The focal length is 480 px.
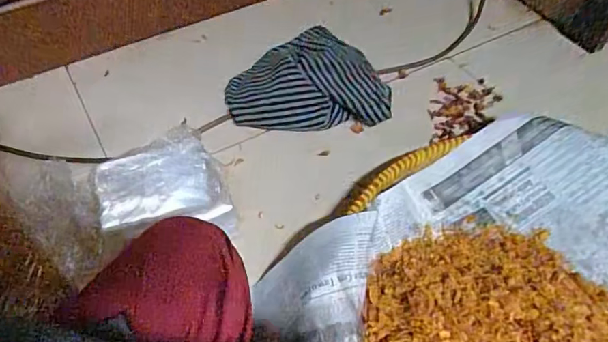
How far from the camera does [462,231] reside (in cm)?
58.9

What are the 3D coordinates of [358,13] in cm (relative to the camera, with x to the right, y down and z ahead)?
(9.8, -28.8, 90.1)

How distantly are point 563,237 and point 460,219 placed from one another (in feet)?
0.382

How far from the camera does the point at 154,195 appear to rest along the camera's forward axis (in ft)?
1.625

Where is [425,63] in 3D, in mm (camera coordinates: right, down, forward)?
(193, -172, 793)

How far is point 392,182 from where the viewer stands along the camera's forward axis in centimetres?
58.6

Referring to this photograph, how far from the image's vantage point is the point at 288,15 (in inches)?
34.80

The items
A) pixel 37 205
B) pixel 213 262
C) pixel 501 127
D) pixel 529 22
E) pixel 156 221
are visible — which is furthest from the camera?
pixel 529 22

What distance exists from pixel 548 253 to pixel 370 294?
219 mm

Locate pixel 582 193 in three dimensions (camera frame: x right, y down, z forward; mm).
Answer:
(337, 28, 608)

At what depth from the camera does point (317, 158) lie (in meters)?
0.673

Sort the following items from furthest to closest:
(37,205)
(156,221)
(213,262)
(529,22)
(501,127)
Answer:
(529,22) → (501,127) → (37,205) → (156,221) → (213,262)

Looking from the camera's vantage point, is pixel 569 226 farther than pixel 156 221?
Yes

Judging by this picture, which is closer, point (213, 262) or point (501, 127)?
point (213, 262)

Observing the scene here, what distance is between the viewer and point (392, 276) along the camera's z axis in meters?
0.536

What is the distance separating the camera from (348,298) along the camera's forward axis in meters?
0.484

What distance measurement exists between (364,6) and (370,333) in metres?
0.613

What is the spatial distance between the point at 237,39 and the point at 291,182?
34.6 cm

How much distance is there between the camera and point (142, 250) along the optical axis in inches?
17.19

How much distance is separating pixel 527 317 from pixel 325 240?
21.0 cm

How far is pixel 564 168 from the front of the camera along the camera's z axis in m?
0.618

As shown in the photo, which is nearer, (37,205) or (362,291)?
(362,291)

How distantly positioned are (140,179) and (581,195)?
525mm
